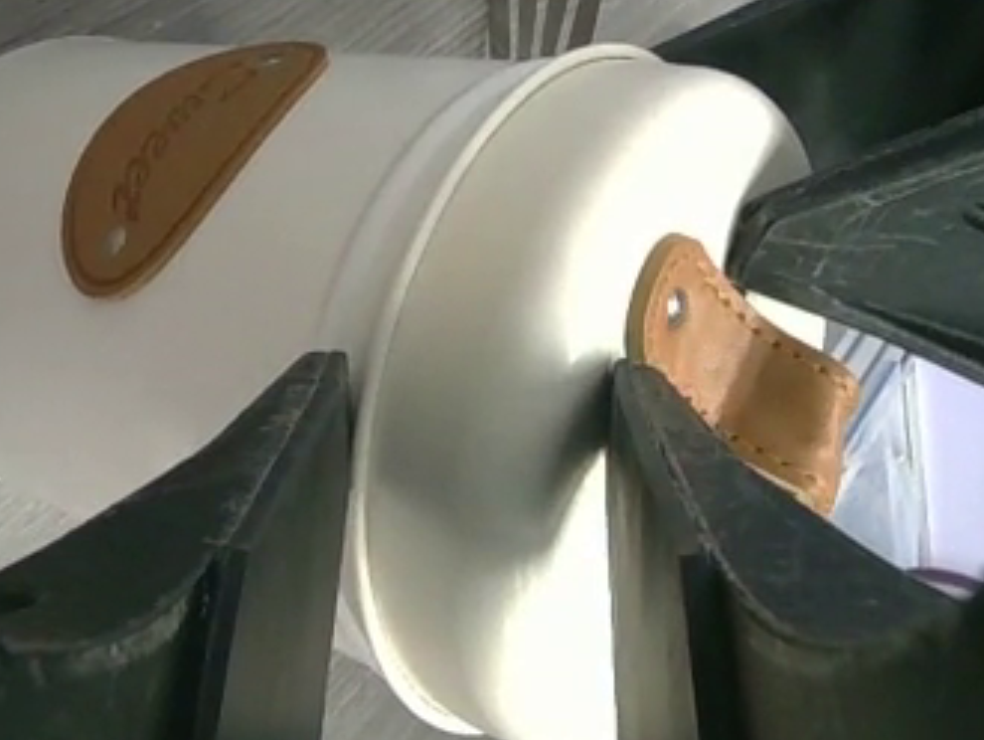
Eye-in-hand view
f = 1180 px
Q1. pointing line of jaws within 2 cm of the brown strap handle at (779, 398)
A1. nope

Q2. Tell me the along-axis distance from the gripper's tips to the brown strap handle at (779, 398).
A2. Roughly 0.4 in.

